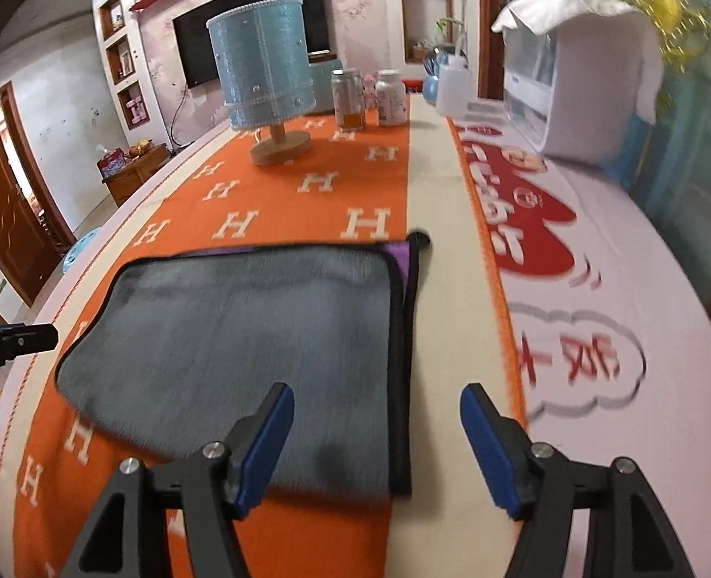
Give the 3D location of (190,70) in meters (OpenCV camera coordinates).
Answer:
(-1.227, -1.599, 1.607)

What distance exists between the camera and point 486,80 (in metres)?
1.097

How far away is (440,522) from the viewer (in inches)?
4.66

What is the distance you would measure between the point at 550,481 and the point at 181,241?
38.5 centimetres

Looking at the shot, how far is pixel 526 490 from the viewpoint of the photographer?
5.7 cm

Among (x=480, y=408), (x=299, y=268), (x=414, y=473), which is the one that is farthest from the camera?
(x=299, y=268)

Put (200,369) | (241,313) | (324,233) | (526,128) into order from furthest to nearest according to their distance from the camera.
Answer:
1. (526,128)
2. (324,233)
3. (241,313)
4. (200,369)

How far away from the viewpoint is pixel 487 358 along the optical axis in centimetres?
18.1

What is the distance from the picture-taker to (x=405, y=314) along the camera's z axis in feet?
0.668

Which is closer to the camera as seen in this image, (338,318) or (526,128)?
(338,318)

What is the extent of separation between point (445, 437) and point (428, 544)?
6.1 cm

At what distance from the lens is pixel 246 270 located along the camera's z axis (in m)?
0.252

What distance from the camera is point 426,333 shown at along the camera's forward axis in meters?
0.200

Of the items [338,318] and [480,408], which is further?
[338,318]

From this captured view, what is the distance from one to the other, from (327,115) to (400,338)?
1.925ft

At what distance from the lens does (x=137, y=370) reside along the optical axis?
0.616 feet

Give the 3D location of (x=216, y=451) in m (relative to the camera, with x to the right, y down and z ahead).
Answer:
(-0.039, 0.044, 0.071)

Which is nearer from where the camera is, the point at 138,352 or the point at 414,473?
the point at 414,473

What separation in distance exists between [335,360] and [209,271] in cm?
16.0

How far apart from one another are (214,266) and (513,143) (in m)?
0.474

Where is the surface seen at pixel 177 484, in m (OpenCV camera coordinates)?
(-0.050, 0.052, 0.062)

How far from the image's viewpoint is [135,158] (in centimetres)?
183.7

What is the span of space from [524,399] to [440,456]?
0.063 meters
